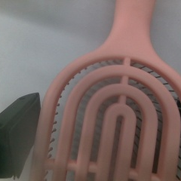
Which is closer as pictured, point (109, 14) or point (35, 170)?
point (35, 170)

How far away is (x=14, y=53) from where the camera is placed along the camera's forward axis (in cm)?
12.0

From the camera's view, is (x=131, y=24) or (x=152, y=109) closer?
(x=152, y=109)

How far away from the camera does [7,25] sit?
12.1cm

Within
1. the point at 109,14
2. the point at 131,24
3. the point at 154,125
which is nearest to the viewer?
the point at 154,125

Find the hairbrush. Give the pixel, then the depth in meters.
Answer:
(121, 113), 0.064 meters

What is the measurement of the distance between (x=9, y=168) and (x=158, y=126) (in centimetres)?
6.2

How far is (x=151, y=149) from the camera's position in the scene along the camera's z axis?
0.06 m

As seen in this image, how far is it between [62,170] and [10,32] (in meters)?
0.10

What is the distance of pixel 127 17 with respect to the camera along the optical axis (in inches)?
3.31

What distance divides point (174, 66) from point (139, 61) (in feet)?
0.12

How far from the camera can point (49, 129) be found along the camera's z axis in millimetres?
71

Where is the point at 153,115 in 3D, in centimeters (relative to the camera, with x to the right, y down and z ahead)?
(2.4, 1.0, 6.3)

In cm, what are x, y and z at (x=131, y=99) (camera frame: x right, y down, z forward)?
(1.7, 0.3, 6.6)

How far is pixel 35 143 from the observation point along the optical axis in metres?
0.07

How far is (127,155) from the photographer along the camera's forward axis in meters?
0.06

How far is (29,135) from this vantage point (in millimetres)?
74
